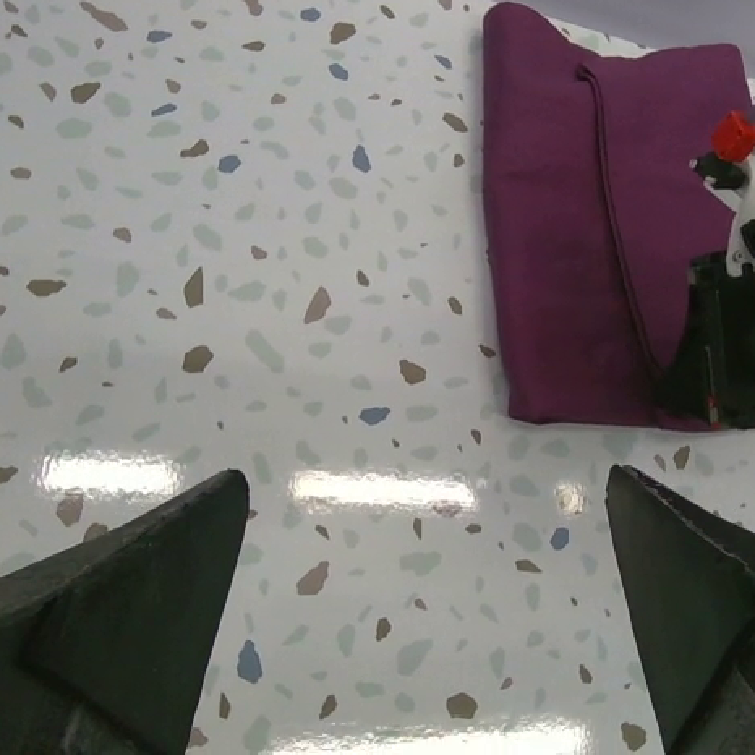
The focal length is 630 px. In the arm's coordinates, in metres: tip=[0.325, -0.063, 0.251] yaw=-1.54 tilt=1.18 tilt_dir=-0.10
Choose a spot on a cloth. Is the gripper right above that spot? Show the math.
Cloth: pixel (601, 216)
Going straight down, the gripper lands at: (316, 535)
Offset right in the image ≈ 0.187 m
Offset up in the image ≈ 0.229 m
Image right, in the arm's axes = (cos(yaw), sin(yaw)) = (cos(-1.54), sin(-1.54)) = (0.031, -1.000)
Image up, in the arm's axes = (-sin(yaw), cos(yaw)) = (1.000, 0.031)
Move = offset right × image right + offset up × image up = 0.187 × (0.031, -1.000) + 0.229 × (1.000, 0.031) = (0.235, -0.180) m
Target = tip + move = (0.325, -0.063) + (0.235, -0.180) = (0.560, -0.243) m
Length of the move = √(0.235² + (-0.180)²) = 0.296 m
Lined up (within 0.02 m)? 0.296 ≥ 0.02, so no
